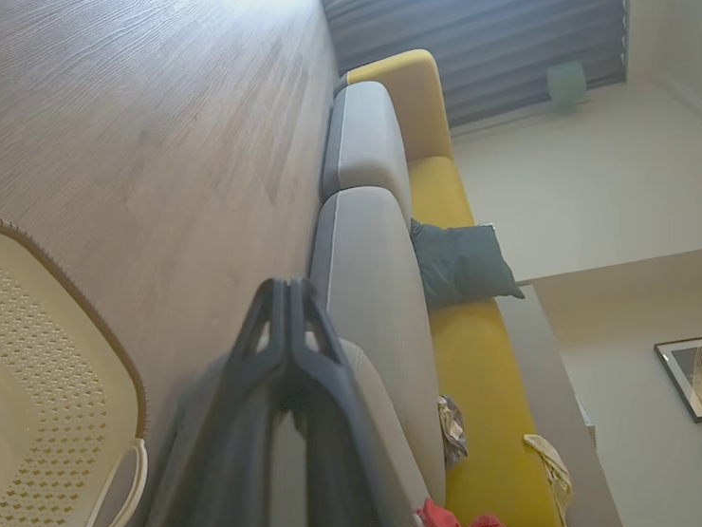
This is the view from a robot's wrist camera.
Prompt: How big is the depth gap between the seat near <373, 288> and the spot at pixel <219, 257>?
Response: 39 centimeters

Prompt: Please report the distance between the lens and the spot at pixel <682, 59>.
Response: 321 centimeters

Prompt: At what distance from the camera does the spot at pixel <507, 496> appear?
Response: 144 centimeters

